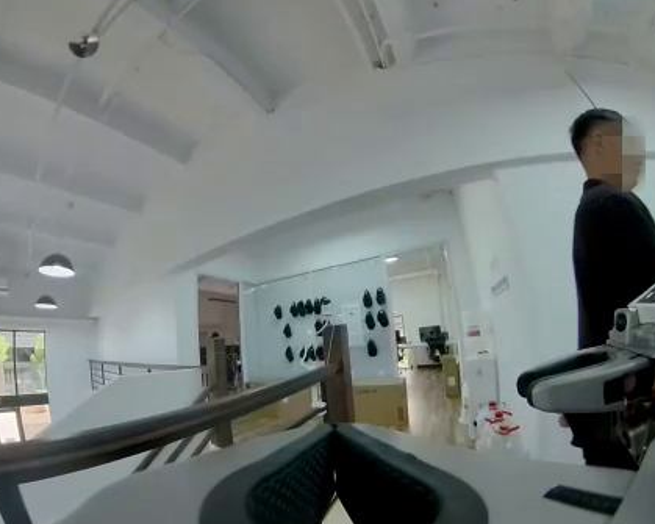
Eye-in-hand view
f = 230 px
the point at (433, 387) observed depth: 3.80m
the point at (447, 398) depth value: 3.05m
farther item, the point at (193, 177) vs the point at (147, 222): The point at (147, 222)
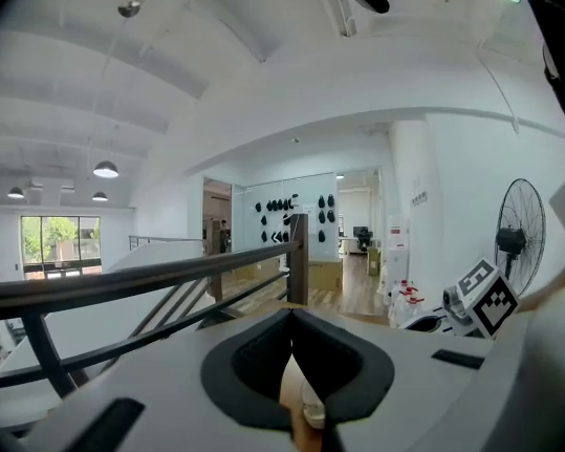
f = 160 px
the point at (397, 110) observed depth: 0.99m
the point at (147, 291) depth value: 0.38m
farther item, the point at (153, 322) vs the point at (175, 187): The point at (175, 187)
